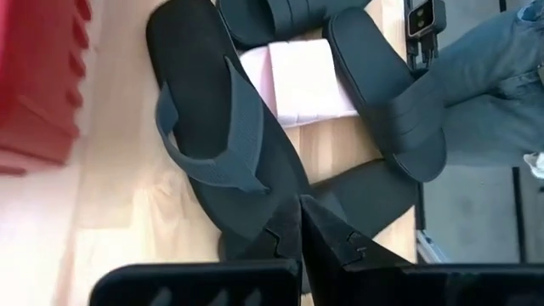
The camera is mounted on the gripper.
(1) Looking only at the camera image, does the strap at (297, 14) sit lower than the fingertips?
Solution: No.
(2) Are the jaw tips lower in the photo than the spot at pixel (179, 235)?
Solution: No.
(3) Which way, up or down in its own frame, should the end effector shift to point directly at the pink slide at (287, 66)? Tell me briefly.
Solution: Move the gripper up.
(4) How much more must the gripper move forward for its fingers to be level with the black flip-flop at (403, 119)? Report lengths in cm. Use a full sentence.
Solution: In the gripper's forward direction, the gap from the tips to the black flip-flop at (403, 119) measures 20.7 centimetres.
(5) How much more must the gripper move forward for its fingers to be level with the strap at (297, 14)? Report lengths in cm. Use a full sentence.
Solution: In the gripper's forward direction, the gap from the tips to the strap at (297, 14) measures 25.5 centimetres.
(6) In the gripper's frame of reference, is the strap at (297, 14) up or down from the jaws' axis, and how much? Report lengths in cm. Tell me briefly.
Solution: The gripper should go 10.1 centimetres up.
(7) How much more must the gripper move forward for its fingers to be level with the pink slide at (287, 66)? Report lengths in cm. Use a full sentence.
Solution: In the gripper's forward direction, the gap from the tips to the pink slide at (287, 66) measures 22.8 centimetres.
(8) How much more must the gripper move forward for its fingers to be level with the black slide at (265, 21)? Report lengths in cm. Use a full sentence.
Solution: In the gripper's forward direction, the gap from the tips to the black slide at (265, 21) measures 26.5 centimetres.
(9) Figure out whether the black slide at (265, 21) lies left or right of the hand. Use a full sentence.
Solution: With the gripper as reference, the black slide at (265, 21) sits to the left.
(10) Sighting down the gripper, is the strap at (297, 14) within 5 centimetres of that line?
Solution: no
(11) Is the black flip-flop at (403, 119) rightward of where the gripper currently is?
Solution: yes
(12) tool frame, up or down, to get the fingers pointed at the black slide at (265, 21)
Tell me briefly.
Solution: Go up.
